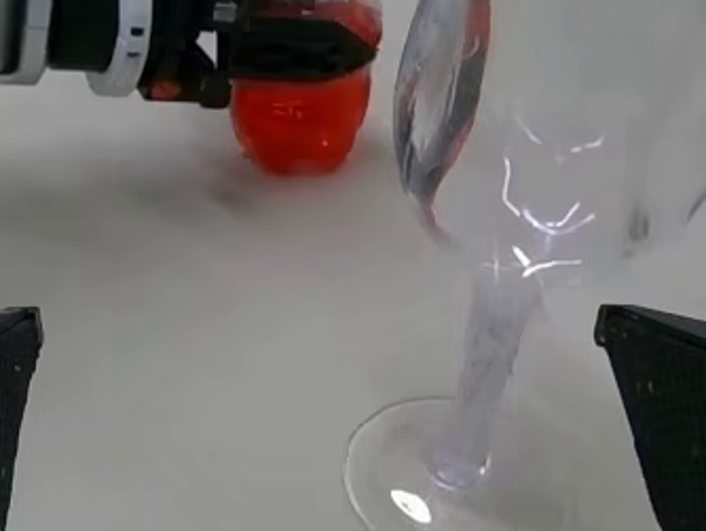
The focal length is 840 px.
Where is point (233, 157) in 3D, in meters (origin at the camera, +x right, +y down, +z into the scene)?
(-0.062, -0.055, 0.422)

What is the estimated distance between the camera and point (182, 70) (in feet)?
1.134

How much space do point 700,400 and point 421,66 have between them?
4.28 inches

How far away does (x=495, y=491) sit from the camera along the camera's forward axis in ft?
0.895

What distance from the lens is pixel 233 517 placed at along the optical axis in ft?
0.827

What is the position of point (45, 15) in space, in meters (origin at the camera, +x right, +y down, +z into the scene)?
(-0.117, -0.096, 0.304)

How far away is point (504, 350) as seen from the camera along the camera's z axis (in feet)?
0.752

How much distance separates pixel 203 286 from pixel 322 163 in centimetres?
10.4

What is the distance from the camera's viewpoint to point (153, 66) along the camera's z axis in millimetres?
338

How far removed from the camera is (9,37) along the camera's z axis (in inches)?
11.99

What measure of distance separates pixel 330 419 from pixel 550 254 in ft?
0.423

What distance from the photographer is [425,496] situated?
268mm

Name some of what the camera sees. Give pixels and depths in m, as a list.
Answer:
- bottle [309, 1]: 0.360 m
- drink [301, 106]: 0.386 m

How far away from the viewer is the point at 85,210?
37.1 centimetres
